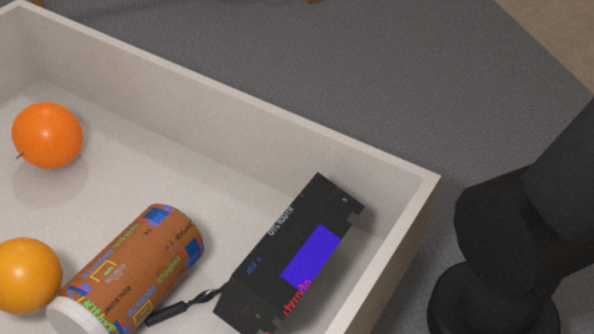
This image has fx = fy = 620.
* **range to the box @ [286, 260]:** 570 mm.
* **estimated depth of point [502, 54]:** 1016 mm.
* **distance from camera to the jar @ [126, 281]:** 569 mm.
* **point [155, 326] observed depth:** 617 mm.
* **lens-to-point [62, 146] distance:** 726 mm.
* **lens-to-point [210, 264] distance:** 676 mm.
